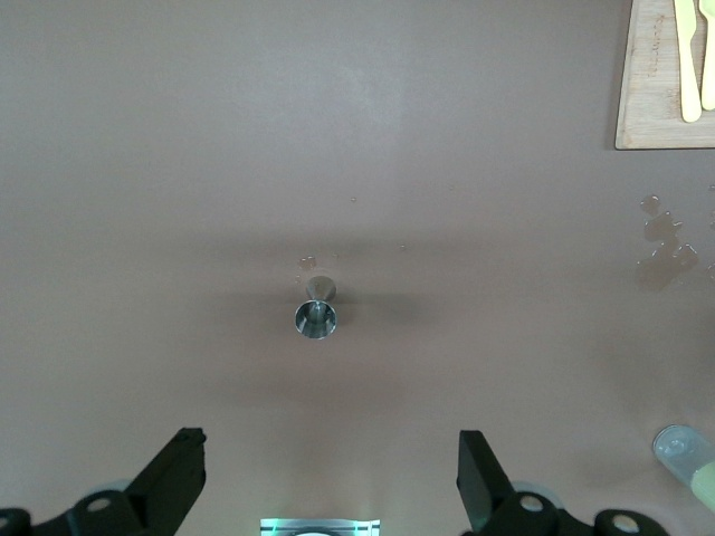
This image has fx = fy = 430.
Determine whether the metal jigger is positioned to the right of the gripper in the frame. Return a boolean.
False
